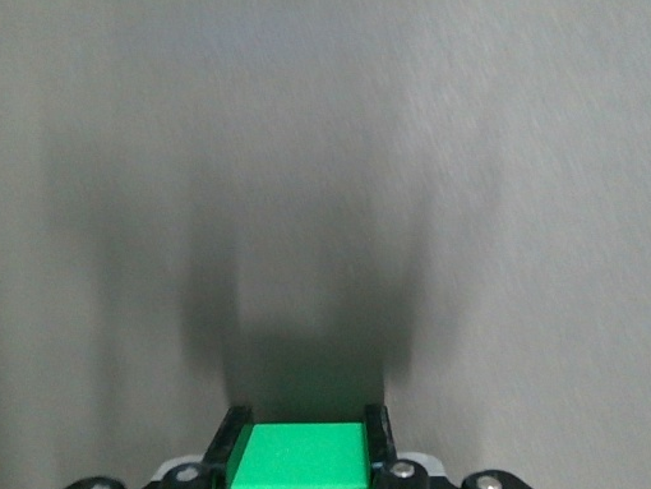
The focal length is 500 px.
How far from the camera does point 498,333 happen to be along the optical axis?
14.7cm

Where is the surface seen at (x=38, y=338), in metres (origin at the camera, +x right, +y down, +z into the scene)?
(-0.095, 0.031, 0.164)

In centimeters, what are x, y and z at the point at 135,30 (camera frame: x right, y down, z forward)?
(-5.6, -6.3, 15.1)

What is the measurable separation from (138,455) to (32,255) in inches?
2.92

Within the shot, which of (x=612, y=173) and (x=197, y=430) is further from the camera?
(x=197, y=430)

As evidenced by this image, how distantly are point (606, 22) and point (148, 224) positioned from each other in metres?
0.145

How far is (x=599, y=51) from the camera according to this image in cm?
13.7

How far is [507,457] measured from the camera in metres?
0.150

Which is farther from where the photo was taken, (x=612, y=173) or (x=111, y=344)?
(x=111, y=344)

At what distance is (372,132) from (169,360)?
0.096m

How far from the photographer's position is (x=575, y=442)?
0.147 m

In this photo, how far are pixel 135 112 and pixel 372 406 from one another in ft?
0.382

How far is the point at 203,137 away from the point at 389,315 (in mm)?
78

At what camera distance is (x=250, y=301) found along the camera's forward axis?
0.154 metres

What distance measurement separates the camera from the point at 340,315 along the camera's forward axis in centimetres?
15.2

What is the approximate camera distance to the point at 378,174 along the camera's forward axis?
0.147 metres

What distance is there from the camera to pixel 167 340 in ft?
0.521

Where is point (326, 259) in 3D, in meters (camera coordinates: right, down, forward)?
(0.000, 0.005, 0.151)

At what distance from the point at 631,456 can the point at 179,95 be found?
177 millimetres

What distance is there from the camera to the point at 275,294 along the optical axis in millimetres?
153

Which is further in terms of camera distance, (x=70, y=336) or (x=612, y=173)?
(x=70, y=336)
